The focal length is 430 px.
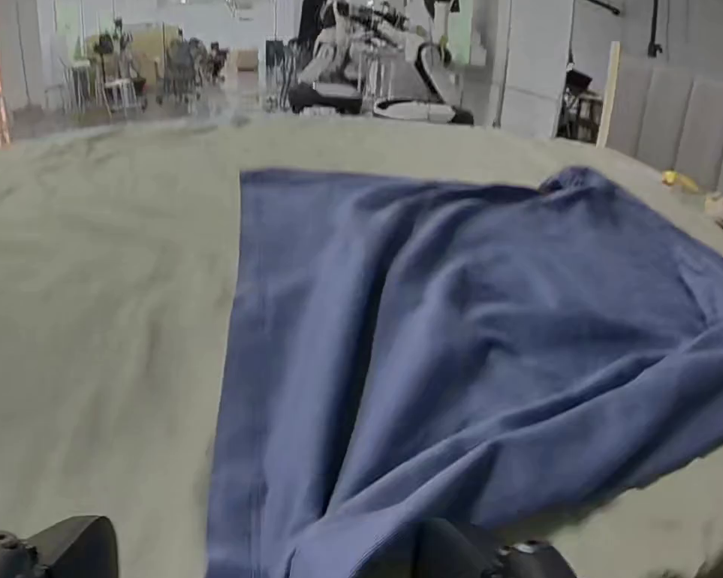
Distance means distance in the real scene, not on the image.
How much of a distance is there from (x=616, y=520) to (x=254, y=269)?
26.3 cm

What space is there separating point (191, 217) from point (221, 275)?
12.2cm

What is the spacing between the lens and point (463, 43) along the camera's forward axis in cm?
356.9

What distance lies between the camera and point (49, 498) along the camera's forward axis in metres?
0.12

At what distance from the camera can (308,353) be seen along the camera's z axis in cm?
21.5

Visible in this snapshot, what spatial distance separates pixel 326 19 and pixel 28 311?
14.545ft

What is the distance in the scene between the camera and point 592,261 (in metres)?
0.39

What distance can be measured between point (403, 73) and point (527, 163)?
310.5cm

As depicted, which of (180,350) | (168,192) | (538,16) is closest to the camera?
(180,350)

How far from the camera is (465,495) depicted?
0.486ft

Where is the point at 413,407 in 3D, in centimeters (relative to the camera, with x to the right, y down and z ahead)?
(2.4, 5.1, 18.5)

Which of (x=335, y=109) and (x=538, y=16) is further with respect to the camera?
(x=335, y=109)

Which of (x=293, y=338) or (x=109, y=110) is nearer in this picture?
(x=293, y=338)

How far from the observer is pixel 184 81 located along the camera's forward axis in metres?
5.45

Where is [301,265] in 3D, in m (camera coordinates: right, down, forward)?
(-0.042, -0.017, 0.300)

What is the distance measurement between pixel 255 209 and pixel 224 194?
0.235 feet

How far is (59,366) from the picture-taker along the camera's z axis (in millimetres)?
189

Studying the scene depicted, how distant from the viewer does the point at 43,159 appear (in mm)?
605

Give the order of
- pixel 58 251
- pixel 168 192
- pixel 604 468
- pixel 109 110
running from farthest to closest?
pixel 109 110
pixel 168 192
pixel 58 251
pixel 604 468

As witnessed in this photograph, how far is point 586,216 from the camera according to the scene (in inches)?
19.83

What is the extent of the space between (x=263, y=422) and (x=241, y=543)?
0.191 feet

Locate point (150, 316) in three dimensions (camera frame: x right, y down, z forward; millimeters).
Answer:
(-128, 15, 239)

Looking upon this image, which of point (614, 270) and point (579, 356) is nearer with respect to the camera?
point (579, 356)
